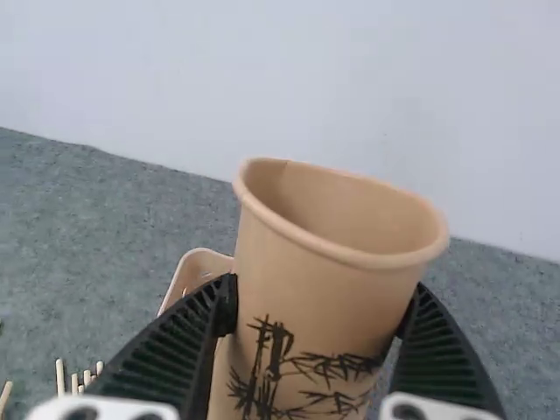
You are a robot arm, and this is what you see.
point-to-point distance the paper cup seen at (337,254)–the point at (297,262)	11 mm.
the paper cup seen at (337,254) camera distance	90 mm.
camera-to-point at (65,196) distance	499 mm.
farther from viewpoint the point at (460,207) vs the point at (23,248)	The point at (460,207).
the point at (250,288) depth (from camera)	108 mm.
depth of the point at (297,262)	95 mm.
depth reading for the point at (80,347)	382 mm.
